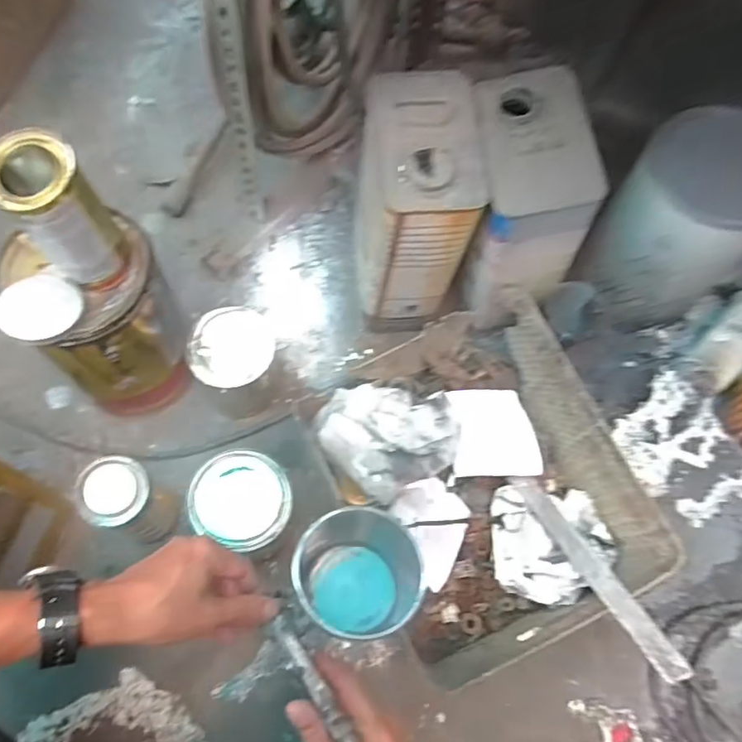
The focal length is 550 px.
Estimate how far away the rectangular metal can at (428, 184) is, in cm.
63.2
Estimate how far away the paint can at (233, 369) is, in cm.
68.5
